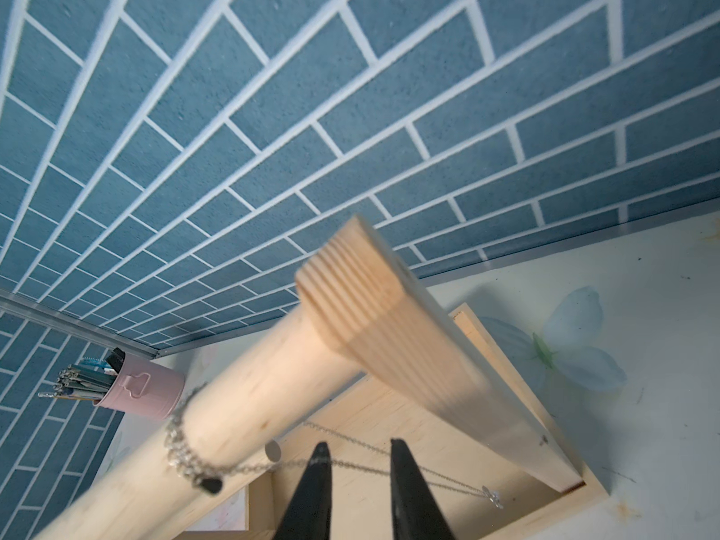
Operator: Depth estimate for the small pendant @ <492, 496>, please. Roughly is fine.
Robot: 9 in
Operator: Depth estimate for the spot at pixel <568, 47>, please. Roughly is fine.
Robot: 8 in
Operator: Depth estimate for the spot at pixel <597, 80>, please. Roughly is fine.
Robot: 8 in
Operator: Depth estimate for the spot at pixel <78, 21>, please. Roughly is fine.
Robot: 8 in
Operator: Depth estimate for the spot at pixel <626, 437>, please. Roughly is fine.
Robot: 8 in
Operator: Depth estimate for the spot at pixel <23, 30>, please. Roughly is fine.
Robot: 9 in
